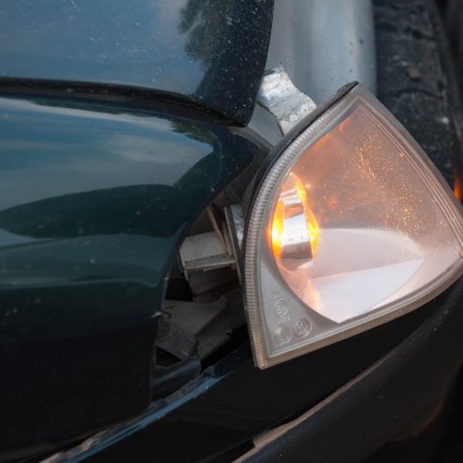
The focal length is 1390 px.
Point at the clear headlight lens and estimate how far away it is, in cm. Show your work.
Location: (349, 232)
Endpoints: (263, 365), (409, 136)
Span in pixels = √((409 − 263)² + (365 − 136)²) = 272 px
Real span ≈ 21.0 cm
Distance from the camera = focal length × real span ÷ span in pixels = 1390 × 21.0 ÷ 272 = 107.3 cm
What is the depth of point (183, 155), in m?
0.974
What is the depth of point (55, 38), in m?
0.993
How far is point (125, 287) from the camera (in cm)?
94.7
